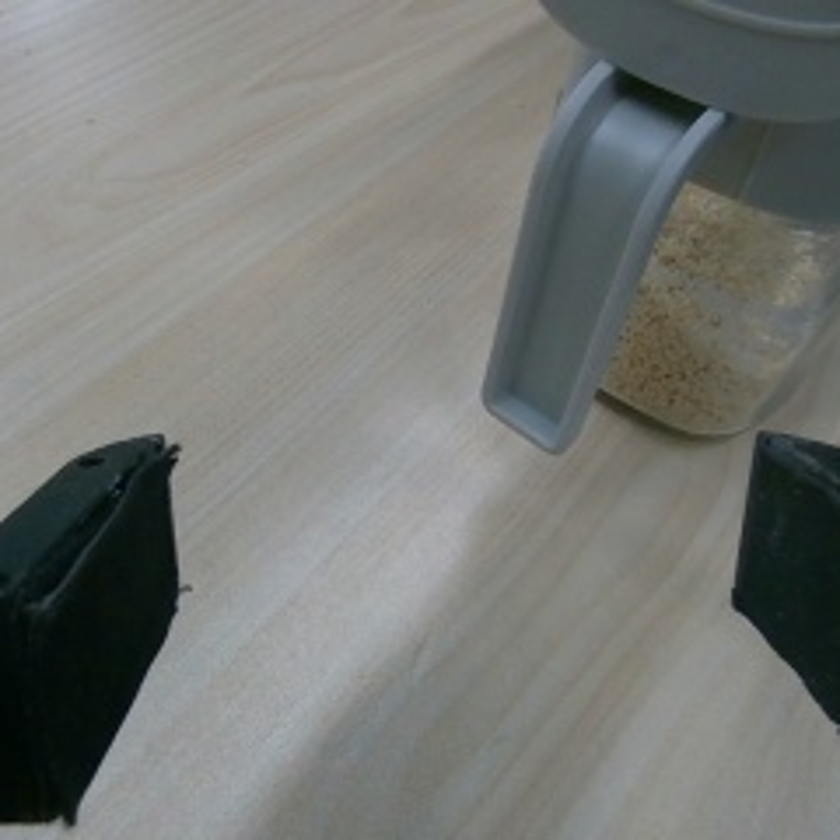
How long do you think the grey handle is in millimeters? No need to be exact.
68 millimeters

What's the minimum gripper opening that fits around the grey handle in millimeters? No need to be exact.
21 millimeters

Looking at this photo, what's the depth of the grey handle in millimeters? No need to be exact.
119 millimeters

